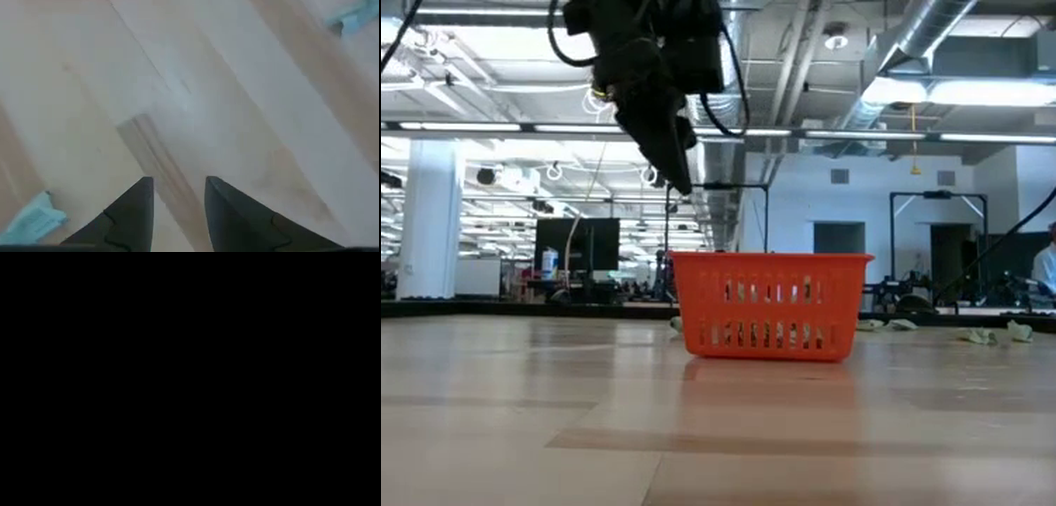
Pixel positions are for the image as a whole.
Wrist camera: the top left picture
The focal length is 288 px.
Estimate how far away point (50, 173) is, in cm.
17.1
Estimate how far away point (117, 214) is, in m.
0.073
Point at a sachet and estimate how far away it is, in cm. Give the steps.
Pixel: (33, 220)
Endpoints: (19, 212), (40, 239)
Size in pixels = √((40 − 19)² + (239 − 212)²) = 34 px
Real size ≈ 1.9 cm
Depth = focal length × real size / size in pixels = 288 × 1.9 / 34 = 16.1 cm
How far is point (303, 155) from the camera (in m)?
0.189
